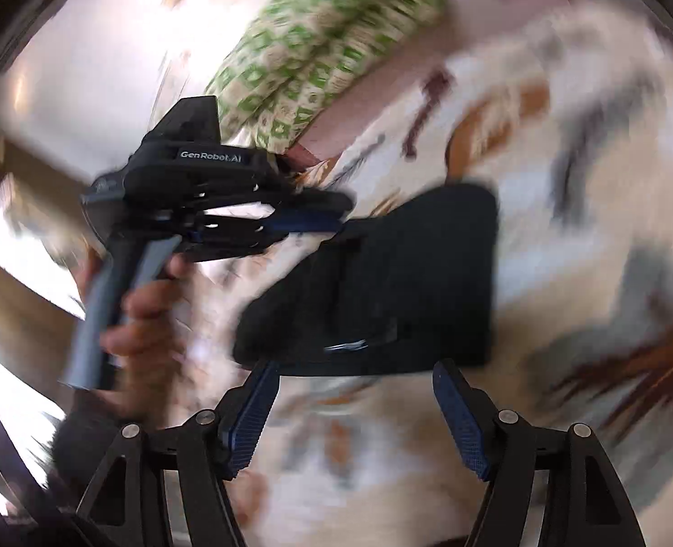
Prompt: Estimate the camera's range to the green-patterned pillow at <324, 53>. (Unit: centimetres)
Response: 33.6 centimetres

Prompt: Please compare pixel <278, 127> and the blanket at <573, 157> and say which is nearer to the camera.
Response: the blanket at <573, 157>

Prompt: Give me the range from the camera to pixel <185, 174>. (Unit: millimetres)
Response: 121 millimetres

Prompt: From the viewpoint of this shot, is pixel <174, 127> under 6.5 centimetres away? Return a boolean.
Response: false

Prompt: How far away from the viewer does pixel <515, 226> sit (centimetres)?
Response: 16.7 centimetres

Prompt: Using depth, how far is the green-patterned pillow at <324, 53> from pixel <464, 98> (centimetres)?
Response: 22.5 centimetres

